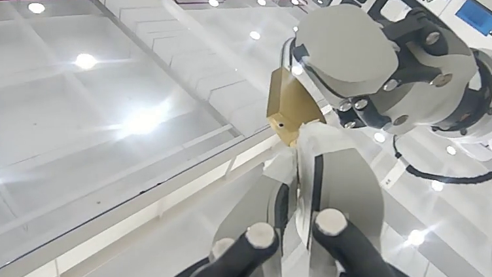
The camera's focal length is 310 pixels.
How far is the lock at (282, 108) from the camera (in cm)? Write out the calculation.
Real size ≈ 2.6 cm
Edges: (267, 121), (306, 90)
Size in pixels = √((306 - 267)² + (121 - 90)²) = 50 px
Depth = focal length × real size / size in pixels = 310 × 2.6 / 50 = 16.1 cm
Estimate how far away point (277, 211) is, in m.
0.104
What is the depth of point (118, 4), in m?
4.416
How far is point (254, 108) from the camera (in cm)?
469.5
